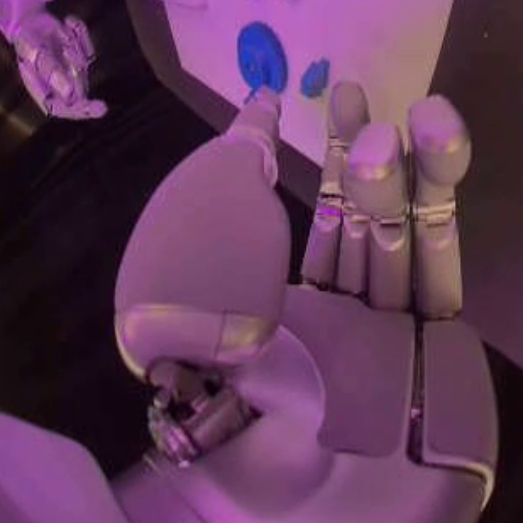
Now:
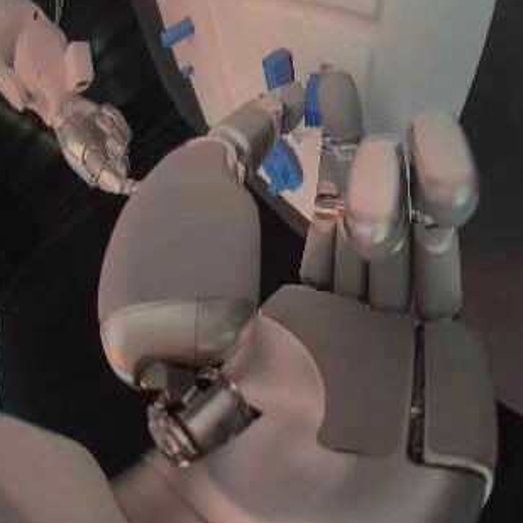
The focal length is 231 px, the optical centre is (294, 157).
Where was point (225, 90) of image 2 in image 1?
out of view
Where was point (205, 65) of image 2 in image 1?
out of view
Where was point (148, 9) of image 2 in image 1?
out of view
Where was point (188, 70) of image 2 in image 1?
out of view
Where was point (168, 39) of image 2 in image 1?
out of view
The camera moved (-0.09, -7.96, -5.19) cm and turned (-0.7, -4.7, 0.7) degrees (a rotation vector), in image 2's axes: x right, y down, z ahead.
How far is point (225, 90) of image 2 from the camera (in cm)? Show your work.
In image 1: out of view, so can't triangulate
Estimated depth ≈ 26.4 cm
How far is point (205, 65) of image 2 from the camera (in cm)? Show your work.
In image 1: out of view, so can't triangulate
Estimated depth ≈ 26.4 cm
